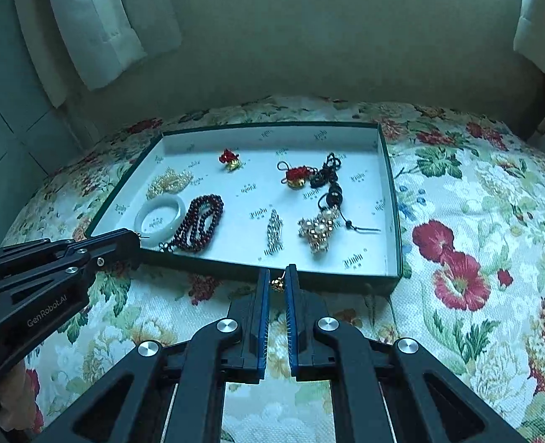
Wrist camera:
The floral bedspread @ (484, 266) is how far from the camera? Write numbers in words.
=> Eighteen centimetres.
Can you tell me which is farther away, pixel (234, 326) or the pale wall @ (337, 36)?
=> The pale wall @ (337, 36).
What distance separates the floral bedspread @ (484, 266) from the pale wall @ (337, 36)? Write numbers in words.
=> Forty-seven centimetres.
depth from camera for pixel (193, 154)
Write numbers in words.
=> Thirty-seven centimetres.
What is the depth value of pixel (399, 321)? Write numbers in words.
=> Seventeen centimetres.
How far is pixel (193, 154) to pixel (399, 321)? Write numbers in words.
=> Thirty-four centimetres.
